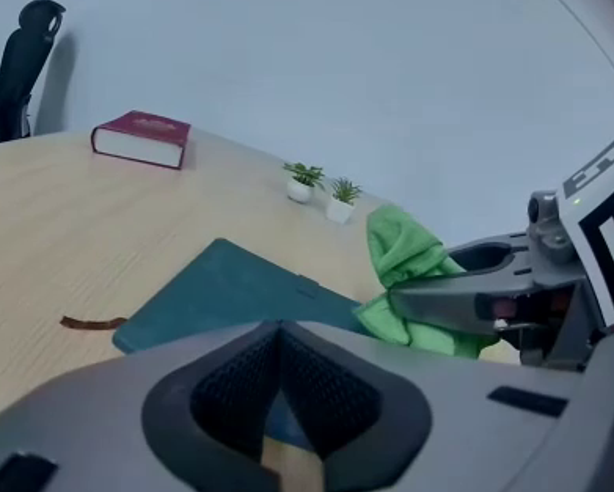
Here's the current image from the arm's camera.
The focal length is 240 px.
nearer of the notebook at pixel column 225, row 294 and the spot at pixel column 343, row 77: the notebook at pixel column 225, row 294
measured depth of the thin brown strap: 5.0in
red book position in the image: column 143, row 137
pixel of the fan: not in this picture
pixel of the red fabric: no red fabric in this image
